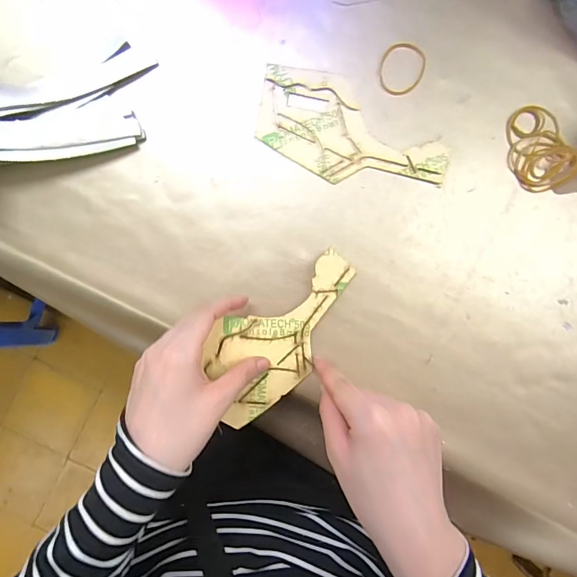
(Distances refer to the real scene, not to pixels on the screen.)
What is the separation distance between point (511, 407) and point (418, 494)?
14.2cm

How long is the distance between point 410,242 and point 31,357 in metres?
1.061

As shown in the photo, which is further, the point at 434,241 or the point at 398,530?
the point at 434,241

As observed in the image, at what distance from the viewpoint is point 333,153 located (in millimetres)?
337

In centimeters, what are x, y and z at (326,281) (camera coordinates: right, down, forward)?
(3.2, -0.5, 33.1)

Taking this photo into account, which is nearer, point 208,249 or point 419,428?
point 419,428

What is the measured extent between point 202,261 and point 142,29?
203 millimetres

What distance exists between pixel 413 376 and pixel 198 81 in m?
0.313

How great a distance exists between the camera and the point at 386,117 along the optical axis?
339 millimetres

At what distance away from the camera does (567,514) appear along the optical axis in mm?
345

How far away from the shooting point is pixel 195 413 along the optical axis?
10.45 inches

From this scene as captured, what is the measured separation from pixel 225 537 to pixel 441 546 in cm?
18.6

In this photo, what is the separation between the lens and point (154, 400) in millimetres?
263

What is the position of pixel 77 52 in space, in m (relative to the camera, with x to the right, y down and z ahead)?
(-0.178, -0.199, 0.333)

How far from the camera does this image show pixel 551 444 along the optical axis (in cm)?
33.9

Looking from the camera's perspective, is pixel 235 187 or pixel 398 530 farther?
pixel 235 187

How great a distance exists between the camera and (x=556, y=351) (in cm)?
33.8

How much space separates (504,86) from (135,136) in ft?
1.044

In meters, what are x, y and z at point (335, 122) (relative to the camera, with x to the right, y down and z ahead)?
(0.040, -0.142, 0.337)

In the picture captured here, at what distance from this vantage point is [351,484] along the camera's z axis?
26.2 cm

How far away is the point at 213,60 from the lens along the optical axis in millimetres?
337
